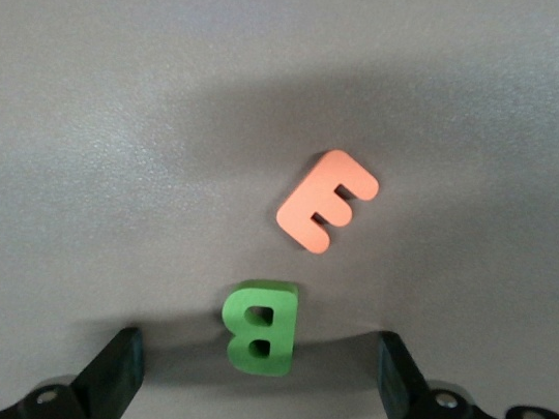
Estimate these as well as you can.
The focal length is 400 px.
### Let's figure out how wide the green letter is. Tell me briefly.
24 millimeters or so.

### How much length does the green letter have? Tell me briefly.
close to 33 millimeters

